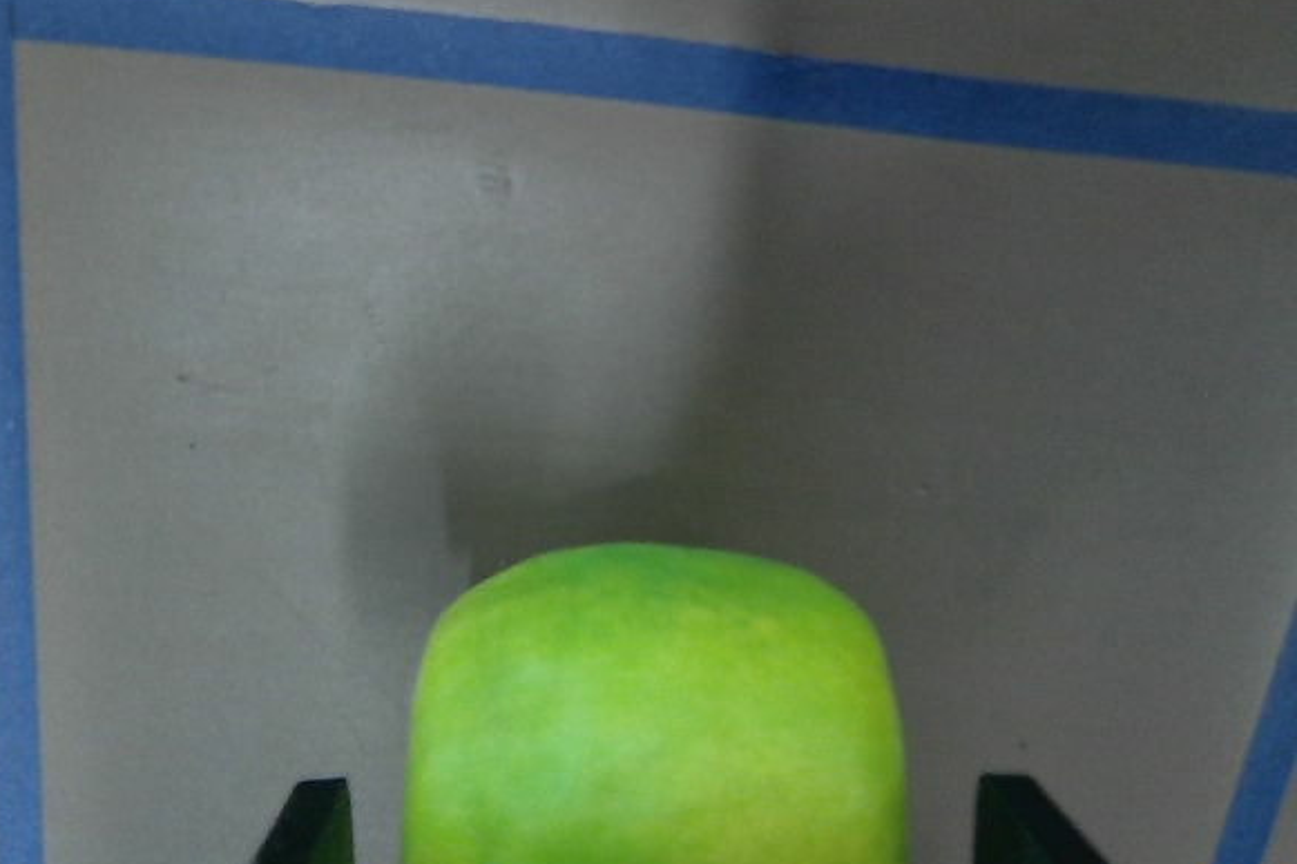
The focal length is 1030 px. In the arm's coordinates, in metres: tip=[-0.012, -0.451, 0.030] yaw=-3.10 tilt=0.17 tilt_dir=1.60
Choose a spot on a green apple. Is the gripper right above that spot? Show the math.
Green apple: pixel (661, 740)
Going straight down, the gripper lands at: (655, 682)
Gap right in the image ≈ -0.003 m
Gap up in the image ≈ 0.029 m (measured in the arm's xy plane; from this camera angle, the point appears below the landing spot)
Image right, in the arm's axes = (cos(yaw), sin(yaw)) = (cos(-3.10), sin(-3.10)) = (-0.999, -0.042)
Image up, in the arm's axes = (-sin(yaw), cos(yaw)) = (0.042, -0.999)
Move = gap right × image right + gap up × image up = -0.003 × (-0.999, -0.042) + 0.029 × (0.042, -0.999) = (0.004, -0.029) m
New position = tip + move = (-0.012, -0.451) + (0.004, -0.029) = (-0.008, -0.480) m
Length of the move = √(0.004² + (-0.029)²) = 0.029 m
Lined up (within 0.02 m)? 0.029 ≥ 0.02, so no
